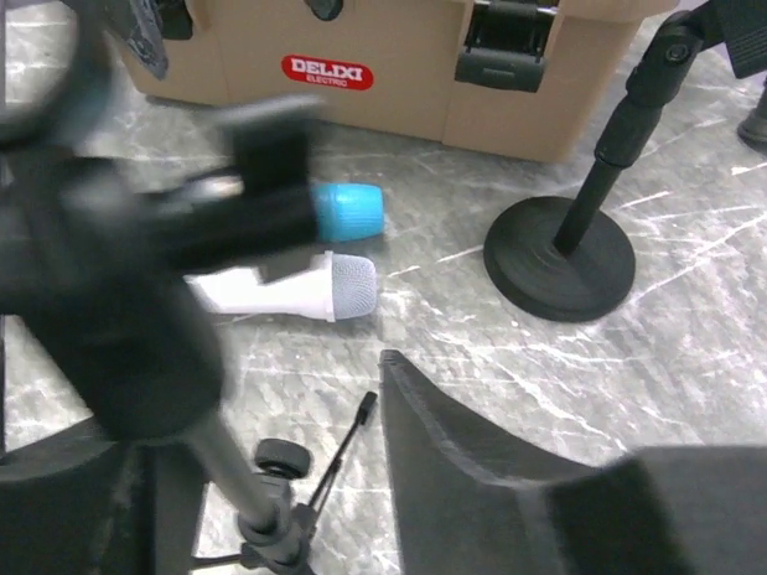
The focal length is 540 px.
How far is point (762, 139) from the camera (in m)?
0.455
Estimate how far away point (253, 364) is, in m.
0.380
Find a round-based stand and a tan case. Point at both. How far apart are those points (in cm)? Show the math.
Round-based stand: pixel (570, 288), depth ≈ 38.7 cm
Tan case: pixel (395, 37), depth ≈ 39.2 cm
Gap across the image ≈ 22.2 cm
Depth gap = 39.2 - 38.7 = 0.5 cm
Total distance = √(gap across the image² + depth gap²) = √(22.2² + 0.5²) = 22.2 cm
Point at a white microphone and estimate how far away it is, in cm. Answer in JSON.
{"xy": [326, 294], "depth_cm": 36.1}
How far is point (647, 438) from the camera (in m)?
0.342
